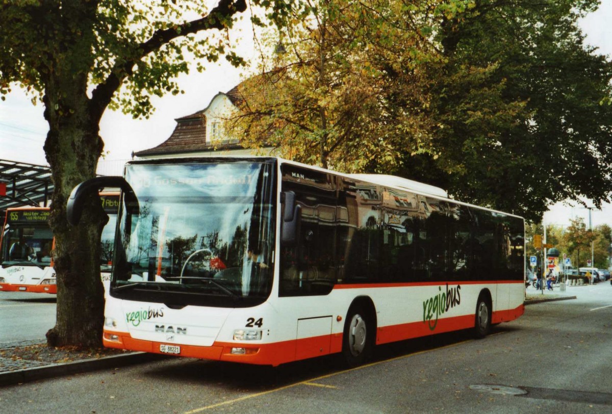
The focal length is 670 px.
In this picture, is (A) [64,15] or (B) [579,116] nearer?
(A) [64,15]

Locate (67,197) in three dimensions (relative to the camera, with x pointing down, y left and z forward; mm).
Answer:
(-144, 3644, 10273)

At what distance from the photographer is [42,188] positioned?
3681cm

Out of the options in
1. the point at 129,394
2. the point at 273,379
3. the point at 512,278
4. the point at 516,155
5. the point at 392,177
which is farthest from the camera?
the point at 516,155

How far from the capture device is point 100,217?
10.6 meters

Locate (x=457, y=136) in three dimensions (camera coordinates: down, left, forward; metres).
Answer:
(-2.64, -5.66, 25.22)

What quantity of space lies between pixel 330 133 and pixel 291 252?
10853mm

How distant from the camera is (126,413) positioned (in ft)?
22.3

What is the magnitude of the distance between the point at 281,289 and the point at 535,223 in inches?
1015

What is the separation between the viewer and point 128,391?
793 centimetres

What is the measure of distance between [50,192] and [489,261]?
81.6ft

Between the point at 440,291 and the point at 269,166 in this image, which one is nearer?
the point at 269,166

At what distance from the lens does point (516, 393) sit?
8453 millimetres

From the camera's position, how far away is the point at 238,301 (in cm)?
812

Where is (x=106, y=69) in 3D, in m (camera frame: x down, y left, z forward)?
(-2.24, 3.26, 10.98)

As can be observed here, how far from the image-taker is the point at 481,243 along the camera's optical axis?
15445mm

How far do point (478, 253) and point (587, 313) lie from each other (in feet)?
42.9

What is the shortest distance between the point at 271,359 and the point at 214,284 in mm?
1150

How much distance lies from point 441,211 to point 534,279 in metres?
47.1

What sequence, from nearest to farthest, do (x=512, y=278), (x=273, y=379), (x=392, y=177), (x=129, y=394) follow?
(x=129, y=394), (x=273, y=379), (x=392, y=177), (x=512, y=278)

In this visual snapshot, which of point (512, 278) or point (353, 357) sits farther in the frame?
point (512, 278)

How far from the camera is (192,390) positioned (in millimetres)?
8133

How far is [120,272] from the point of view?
896 centimetres
